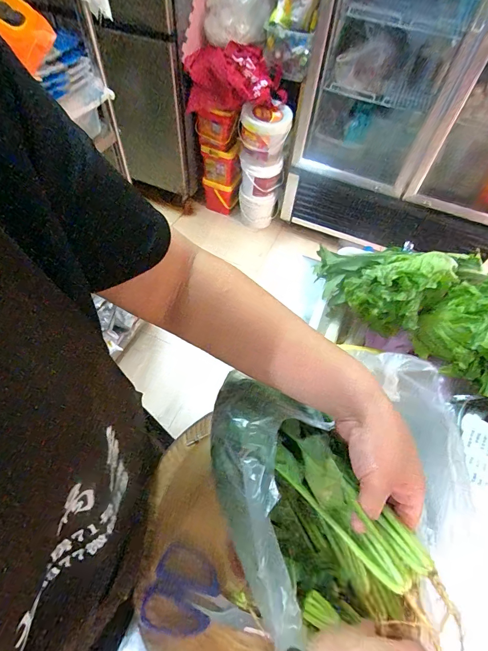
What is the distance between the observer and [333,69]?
1.48m

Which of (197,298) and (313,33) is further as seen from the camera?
(313,33)

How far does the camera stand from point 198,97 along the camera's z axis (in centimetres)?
151.5

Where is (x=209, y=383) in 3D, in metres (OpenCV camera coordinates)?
(-0.161, 0.272, 1.598)

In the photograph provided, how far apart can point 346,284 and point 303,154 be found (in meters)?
1.36

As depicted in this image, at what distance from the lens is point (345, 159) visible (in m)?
1.70

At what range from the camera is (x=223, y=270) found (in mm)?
327

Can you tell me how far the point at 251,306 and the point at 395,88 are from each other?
5.214 ft

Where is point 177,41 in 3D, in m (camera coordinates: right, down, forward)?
(-0.264, -1.126, 1.362)

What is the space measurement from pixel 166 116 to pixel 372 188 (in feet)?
3.38

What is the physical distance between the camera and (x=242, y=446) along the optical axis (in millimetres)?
339

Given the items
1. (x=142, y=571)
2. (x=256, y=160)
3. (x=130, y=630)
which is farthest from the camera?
(x=256, y=160)

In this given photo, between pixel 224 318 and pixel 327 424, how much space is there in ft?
0.54

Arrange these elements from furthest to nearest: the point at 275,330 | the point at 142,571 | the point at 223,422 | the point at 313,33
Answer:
1. the point at 313,33
2. the point at 142,571
3. the point at 223,422
4. the point at 275,330

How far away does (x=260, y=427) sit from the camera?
0.34 metres

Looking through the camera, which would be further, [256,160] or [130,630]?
[256,160]

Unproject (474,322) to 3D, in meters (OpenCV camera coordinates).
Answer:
(0.348, -0.005, 0.519)

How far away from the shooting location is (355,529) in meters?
0.32

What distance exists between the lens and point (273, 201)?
188.7 centimetres

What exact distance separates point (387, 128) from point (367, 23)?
1.301 feet

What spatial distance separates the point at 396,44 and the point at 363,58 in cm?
13.8

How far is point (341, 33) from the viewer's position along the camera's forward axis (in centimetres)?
134.8

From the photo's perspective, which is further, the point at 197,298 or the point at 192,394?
the point at 192,394
